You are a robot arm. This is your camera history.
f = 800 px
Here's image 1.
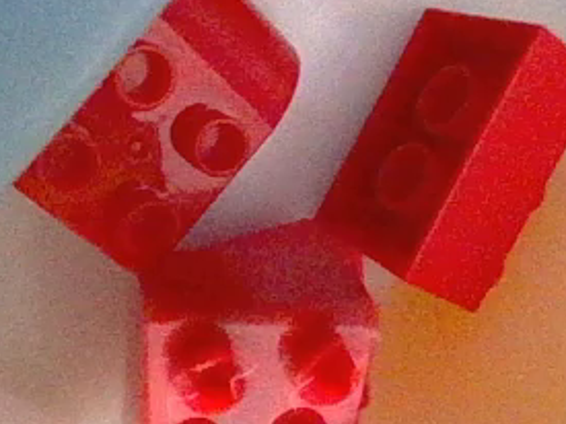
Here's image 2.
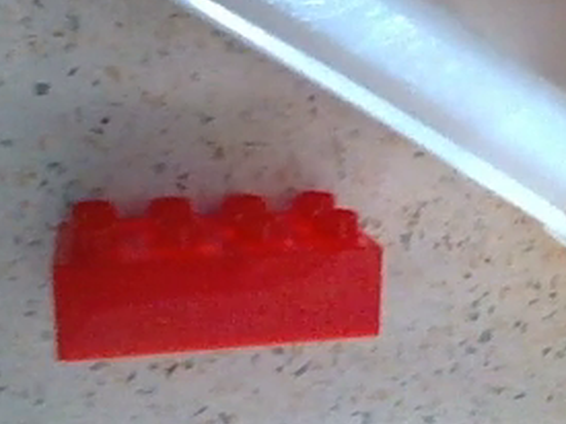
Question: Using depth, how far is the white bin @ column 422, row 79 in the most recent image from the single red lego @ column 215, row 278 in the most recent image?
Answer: ~53 millimeters

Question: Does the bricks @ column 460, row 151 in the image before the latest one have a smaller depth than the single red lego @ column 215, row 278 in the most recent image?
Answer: yes

